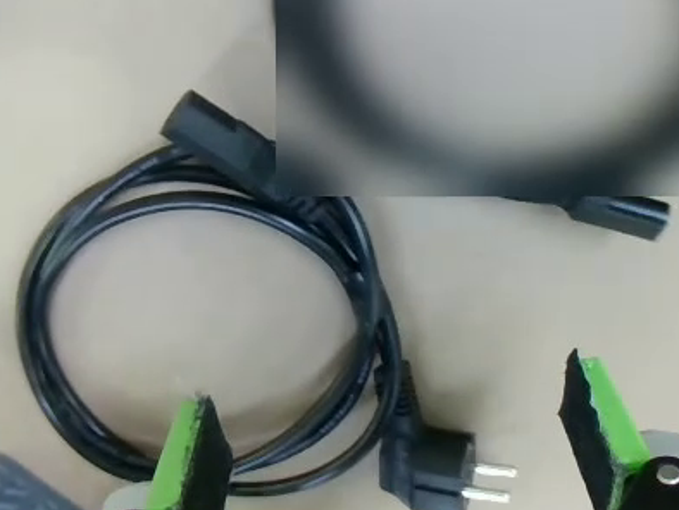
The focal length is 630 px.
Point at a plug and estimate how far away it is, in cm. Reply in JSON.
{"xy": [429, 466], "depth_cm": 22.9}
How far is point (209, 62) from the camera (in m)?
0.209
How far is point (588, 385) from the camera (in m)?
0.130
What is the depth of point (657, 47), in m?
0.212
